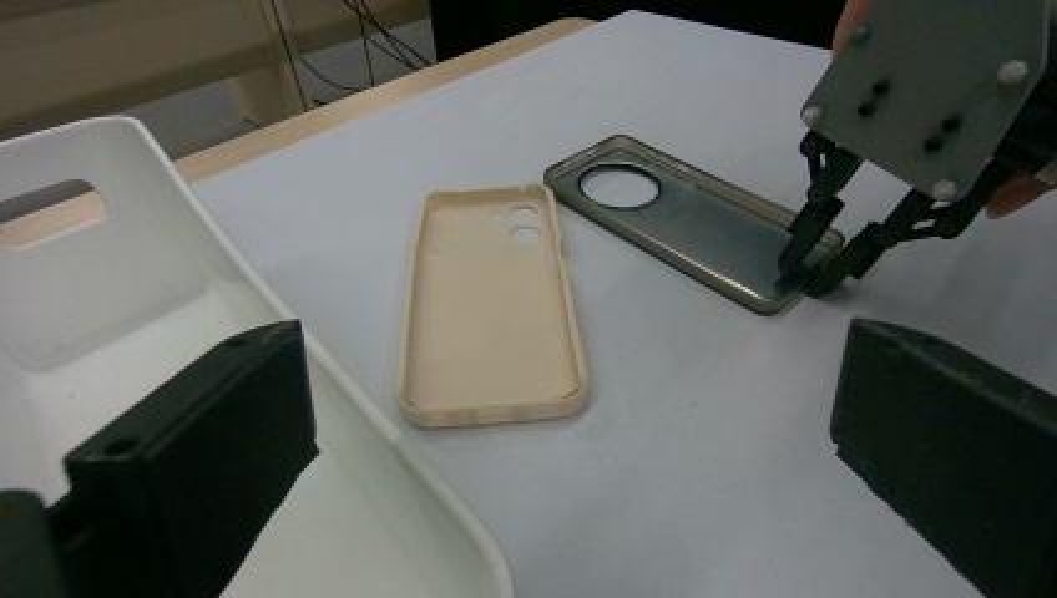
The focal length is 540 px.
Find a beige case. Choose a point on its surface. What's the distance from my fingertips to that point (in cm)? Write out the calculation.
Where the fingertips would meet: at (574, 335), depth ≈ 11.4 cm
Beige case: at (494, 367), depth ≈ 24.4 cm
Ahead = object depth - fingertip depth = 24.4 - 11.4 = 13.0 cm
Right of the fingertips ≈ -2.4 cm
Down from the fingertips ≈ 2.3 cm
Distance = sqrt(ahead^2 + right^2 + down^2) = sqrt(13.0^2 + (-2.4)^2 + 2.3^2) = 13.4 cm
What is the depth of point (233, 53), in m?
1.46
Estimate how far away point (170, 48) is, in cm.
135.8
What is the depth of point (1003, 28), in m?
0.16
